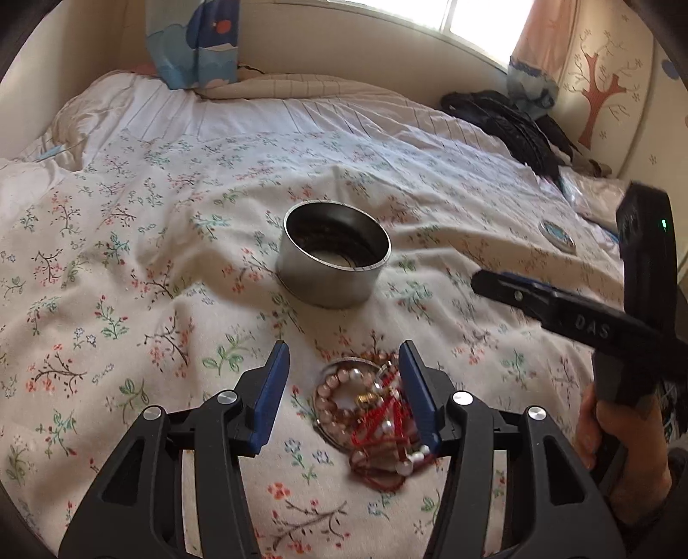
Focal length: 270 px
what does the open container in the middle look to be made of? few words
Shiny metal
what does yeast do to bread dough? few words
Makes it rise
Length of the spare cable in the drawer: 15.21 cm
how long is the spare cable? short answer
15.21 cm
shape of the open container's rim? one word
Round
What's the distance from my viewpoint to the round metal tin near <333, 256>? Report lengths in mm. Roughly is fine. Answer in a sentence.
From where the picture was taken, the round metal tin near <333, 256> is about 273 millimetres away.
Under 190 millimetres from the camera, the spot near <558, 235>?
nope
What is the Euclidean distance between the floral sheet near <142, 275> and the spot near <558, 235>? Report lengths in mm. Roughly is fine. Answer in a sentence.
The floral sheet near <142, 275> and the spot near <558, 235> sit about 678 millimetres from each other.
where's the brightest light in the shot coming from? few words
The window at the top
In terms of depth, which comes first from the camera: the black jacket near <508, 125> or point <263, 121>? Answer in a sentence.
Of the black jacket near <508, 125> and point <263, 121>, nearest the camera position is point <263, 121>.
